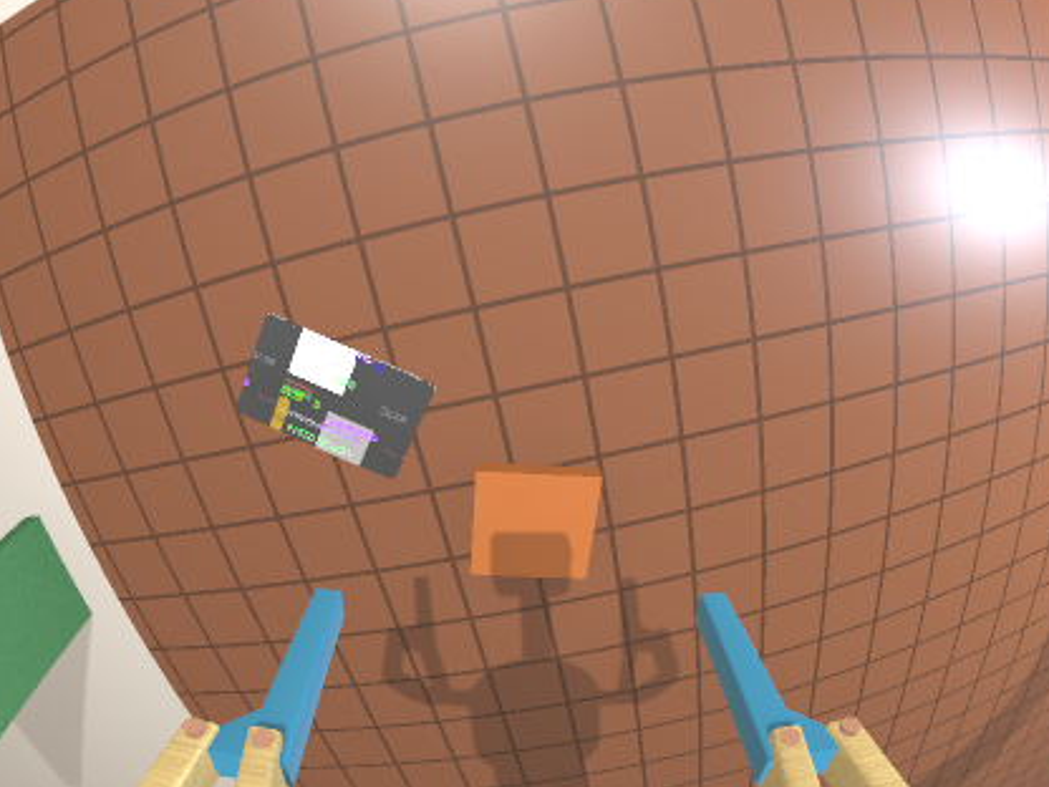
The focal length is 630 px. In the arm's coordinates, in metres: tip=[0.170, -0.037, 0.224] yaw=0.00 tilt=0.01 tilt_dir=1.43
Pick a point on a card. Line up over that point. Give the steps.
Card: at (334, 397)
Where the gripper would land: (510, 412)
Gap right in the picture ≈ -0.083 m
Gap up in the picture ≈ 0.005 m
Picture right, in the arm's axes = (cos(yaw), sin(yaw)) = (cos(0.00), sin(0.00)) = (1.000, 0.000)
Picture up, in the arm's axes = (-sin(yaw), cos(yaw)) = (0.000, 1.000)
Move = gap right * picture right + gap up * picture up = -0.083 * (1.000, 0.000) + 0.005 * (0.000, 1.000) = (-0.083, 0.005) m
Goal = tip + move = (0.170, -0.037) + (-0.083, 0.005) = (0.087, -0.032) m
Length of the move = sqrt((-0.083)^2 + 0.005^2) = 0.083 m
Lined up before moving (within 0.02 m)? 0.083 >= 0.02, so no
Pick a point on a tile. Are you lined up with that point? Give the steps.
Tile: at (533, 520)
Where the gripper would land: (510, 412)
Gap right in the picture ≈ 0.013 m
Gap up in the picture ≈ -0.053 m
Picture right, in the arm's axes = (cos(yaw), sin(yaw)) = (cos(0.00), sin(0.00)) = (1.000, 0.000)
Picture up, in the arm's axes = (-sin(yaw), cos(yaw)) = (0.000, 1.000)
Move = gap right * picture right + gap up * picture up = 0.013 * (1.000, 0.000) + (-0.053) * (0.000, 1.000) = (0.013, -0.053) m
Goal = tip + move = (0.170, -0.037) + (0.013, -0.053) = (0.183, -0.090) m
Length of the move = sqrt(0.013^2 + (-0.053)^2) = 0.055 m
Lined up (within 0.02 m)? 0.055 >= 0.02, so no
